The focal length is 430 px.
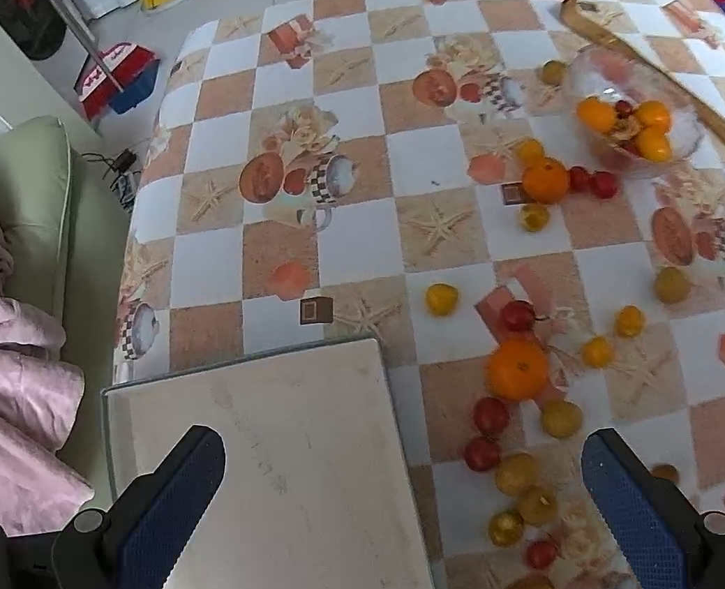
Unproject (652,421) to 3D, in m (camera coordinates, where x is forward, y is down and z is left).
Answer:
(0.238, 0.087, -0.199)

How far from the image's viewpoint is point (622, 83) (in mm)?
311

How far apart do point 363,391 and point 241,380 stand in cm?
8.7

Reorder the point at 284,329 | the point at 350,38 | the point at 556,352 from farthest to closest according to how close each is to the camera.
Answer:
the point at 350,38, the point at 284,329, the point at 556,352

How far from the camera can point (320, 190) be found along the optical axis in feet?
1.126

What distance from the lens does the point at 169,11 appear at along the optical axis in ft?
5.108

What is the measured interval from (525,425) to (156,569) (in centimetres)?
24.3

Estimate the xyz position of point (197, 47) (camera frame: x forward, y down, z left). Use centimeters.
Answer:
(44.2, -30.3, 20.9)

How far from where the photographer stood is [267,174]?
1.178ft

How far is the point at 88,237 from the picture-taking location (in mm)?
697

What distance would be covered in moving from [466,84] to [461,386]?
272mm

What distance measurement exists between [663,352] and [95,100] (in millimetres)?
1632

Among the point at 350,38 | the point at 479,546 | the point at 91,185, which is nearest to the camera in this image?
the point at 479,546

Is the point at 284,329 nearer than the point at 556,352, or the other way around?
the point at 556,352

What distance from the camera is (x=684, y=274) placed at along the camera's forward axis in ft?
0.873

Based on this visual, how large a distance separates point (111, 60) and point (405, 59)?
126.6 cm

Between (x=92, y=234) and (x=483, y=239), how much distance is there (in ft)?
2.417

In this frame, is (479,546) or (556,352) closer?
(479,546)

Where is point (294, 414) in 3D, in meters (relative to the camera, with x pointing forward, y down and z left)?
(0.278, 0.080, 0.047)

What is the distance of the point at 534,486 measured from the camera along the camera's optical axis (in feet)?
0.758

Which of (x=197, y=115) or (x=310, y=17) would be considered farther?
(x=310, y=17)

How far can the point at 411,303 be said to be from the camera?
29.8cm

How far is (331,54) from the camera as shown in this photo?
401 mm
